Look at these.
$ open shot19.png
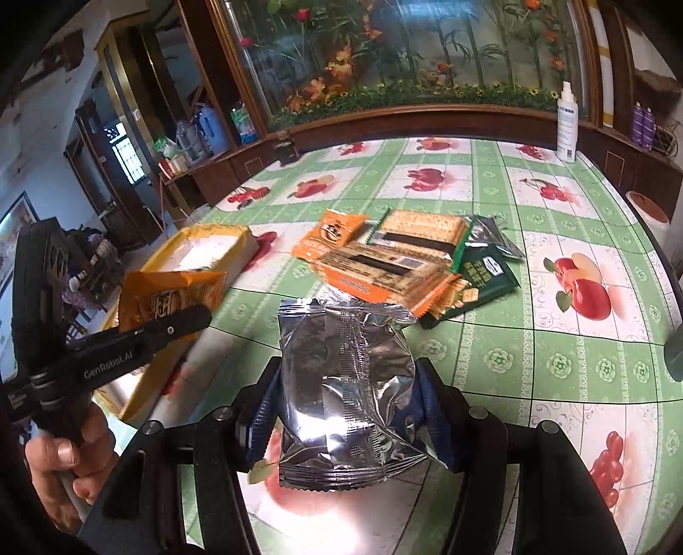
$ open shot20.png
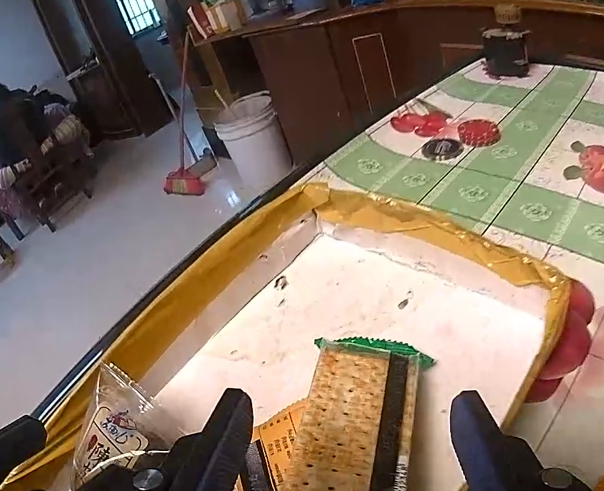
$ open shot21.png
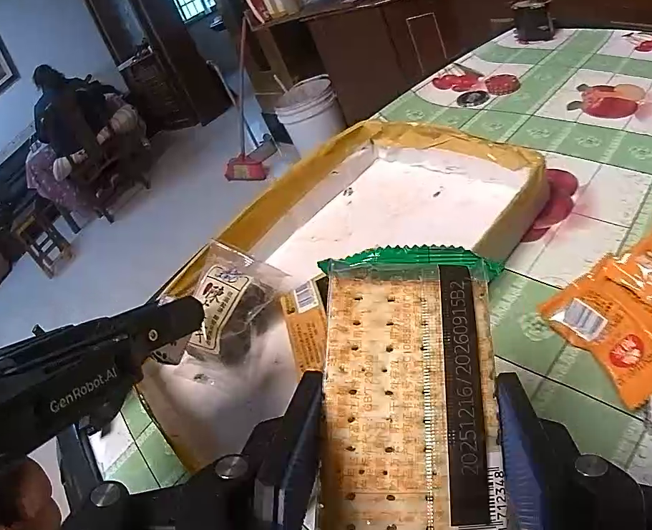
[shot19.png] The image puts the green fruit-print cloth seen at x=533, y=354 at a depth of 0.156 metres.
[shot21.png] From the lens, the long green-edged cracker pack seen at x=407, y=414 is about 0.102 metres away.
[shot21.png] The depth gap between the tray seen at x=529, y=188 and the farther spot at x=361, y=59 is 1.313 metres.
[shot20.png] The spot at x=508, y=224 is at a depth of 0.259 metres.
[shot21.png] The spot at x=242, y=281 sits 0.299 metres from the camera.
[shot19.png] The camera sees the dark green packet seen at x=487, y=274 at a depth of 0.195 metres.
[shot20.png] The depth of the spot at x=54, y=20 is 3.503 metres.
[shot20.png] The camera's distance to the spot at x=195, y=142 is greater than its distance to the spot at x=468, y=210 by 2.242 metres.
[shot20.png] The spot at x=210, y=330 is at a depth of 0.260 metres.
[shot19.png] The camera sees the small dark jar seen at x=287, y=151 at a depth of 0.594 metres.
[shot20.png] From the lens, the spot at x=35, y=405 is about 1.401 metres away.
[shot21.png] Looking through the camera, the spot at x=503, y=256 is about 0.258 metres away.
